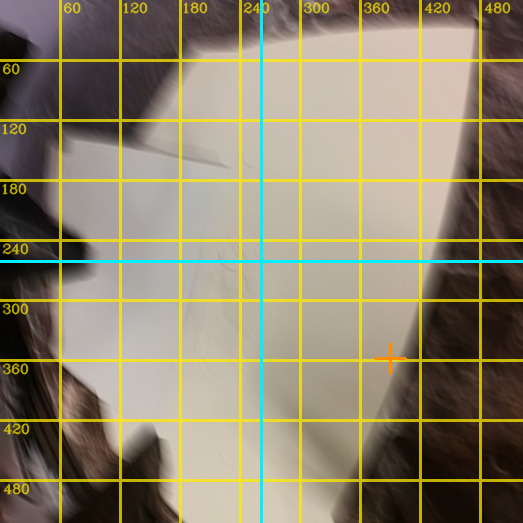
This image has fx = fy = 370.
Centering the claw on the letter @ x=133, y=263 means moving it 0.066 m to the left and 0.014 m up.
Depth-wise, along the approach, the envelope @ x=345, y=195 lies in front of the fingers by 0.046 m.
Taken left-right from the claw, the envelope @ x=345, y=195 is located 0.022 m to the right.
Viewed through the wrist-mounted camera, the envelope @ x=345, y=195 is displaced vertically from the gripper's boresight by 0.058 m up.
